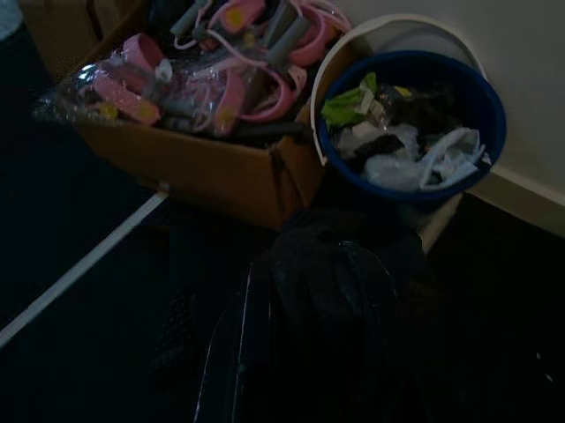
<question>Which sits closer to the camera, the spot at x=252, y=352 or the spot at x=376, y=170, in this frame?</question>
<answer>spot at x=252, y=352</answer>
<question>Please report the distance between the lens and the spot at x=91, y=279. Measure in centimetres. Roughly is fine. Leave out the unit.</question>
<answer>85</answer>
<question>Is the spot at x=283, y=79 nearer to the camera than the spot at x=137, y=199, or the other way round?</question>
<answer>spot at x=283, y=79</answer>
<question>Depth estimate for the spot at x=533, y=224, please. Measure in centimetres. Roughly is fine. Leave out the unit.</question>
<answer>74</answer>
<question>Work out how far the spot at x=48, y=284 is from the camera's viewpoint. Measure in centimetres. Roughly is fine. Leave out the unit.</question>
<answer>87</answer>
